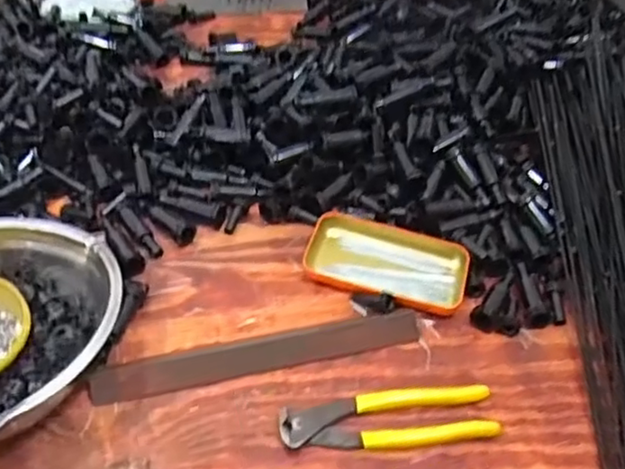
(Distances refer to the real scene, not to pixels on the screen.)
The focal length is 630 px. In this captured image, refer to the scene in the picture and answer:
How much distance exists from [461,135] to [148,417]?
40.1cm

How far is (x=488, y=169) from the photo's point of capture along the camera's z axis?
0.636 m

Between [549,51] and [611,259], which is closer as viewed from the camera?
[611,259]

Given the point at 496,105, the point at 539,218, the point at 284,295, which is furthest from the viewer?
the point at 496,105

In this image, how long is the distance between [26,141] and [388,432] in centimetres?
43.7

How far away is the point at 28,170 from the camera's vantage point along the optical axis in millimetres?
610

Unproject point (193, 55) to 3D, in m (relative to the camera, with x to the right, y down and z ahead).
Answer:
(-0.151, -0.226, 0.793)

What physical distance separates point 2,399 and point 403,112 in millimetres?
466

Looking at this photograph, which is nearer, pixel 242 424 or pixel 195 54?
pixel 242 424

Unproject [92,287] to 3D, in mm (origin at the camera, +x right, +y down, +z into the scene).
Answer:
(-188, 45, 536)

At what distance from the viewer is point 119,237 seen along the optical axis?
58.3 cm

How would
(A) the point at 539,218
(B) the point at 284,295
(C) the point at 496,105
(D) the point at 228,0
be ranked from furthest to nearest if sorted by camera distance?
1. (D) the point at 228,0
2. (C) the point at 496,105
3. (A) the point at 539,218
4. (B) the point at 284,295

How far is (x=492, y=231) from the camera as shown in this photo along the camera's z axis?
0.598 m

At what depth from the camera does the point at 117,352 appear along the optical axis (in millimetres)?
514

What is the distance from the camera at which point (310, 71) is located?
0.716 metres

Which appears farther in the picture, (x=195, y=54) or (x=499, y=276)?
(x=195, y=54)

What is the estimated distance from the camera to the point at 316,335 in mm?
523

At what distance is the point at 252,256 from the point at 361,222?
110 mm

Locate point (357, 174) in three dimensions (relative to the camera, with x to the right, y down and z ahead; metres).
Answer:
(0.046, -0.060, 0.631)

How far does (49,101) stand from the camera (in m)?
0.630

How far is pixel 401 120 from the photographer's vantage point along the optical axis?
2.224 ft

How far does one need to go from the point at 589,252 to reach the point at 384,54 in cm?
31.7

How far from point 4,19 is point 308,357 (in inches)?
24.71
